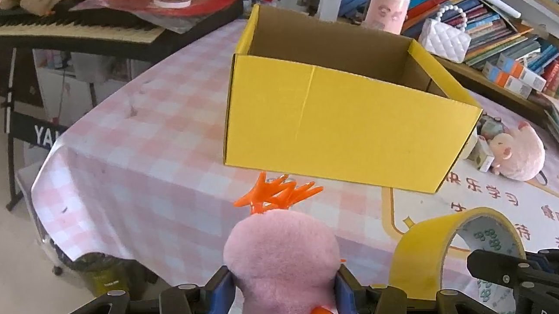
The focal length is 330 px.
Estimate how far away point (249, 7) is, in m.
0.757
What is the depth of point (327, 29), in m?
0.415
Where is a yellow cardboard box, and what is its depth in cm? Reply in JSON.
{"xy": [335, 101], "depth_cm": 26.6}
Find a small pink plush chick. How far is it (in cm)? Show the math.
Pixel: (282, 255)
Edge pixels: (228, 266), (339, 266)
Size in pixels = 339 - 228 = 111 px
Physical size: about 4.6 cm
Depth = focal length * physical size / size in pixels = 330 * 4.6 / 111 = 13.7 cm
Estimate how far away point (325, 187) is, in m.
0.320
